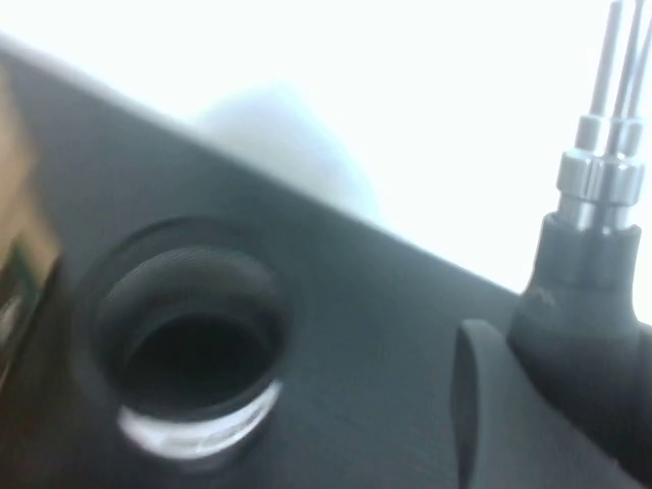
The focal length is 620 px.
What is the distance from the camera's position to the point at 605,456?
0.07 metres

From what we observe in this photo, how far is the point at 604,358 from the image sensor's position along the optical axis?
98mm

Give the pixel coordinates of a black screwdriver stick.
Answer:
(596,183)

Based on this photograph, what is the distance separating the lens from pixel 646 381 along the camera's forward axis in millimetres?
94

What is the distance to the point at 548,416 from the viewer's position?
3.28 inches
